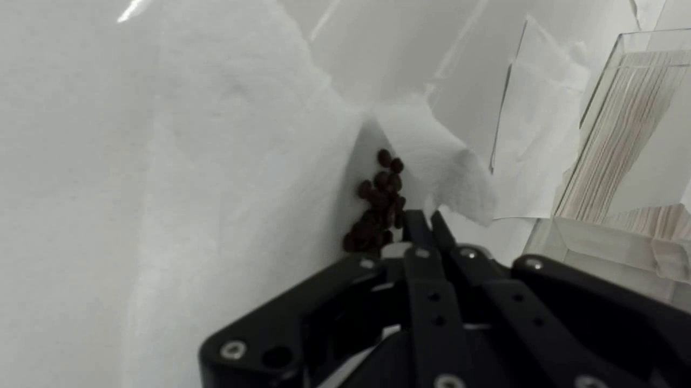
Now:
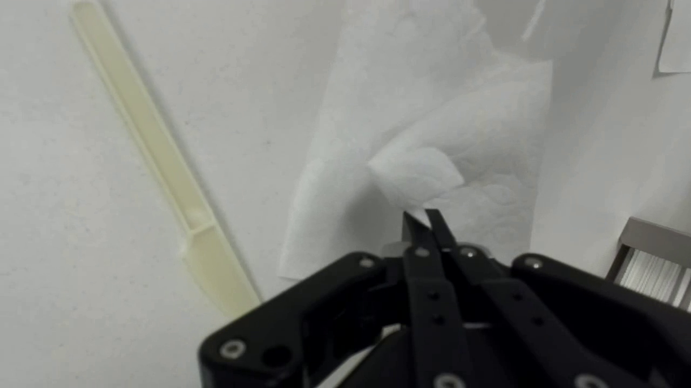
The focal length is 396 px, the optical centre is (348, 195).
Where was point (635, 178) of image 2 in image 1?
hidden
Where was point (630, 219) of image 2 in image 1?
hidden
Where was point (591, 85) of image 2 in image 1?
hidden
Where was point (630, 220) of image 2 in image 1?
hidden
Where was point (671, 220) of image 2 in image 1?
hidden
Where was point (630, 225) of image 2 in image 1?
hidden
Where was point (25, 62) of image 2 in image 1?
out of view
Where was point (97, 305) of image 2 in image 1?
out of view
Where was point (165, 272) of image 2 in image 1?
out of view
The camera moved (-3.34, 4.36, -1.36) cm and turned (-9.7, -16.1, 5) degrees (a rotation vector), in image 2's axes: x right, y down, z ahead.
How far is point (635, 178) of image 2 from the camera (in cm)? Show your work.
In image 1: hidden, so can't triangulate
Depth by eye ≈ 31.7 cm
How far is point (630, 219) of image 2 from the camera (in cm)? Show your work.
In image 1: hidden, so can't triangulate
Depth by eye ≈ 32.9 cm
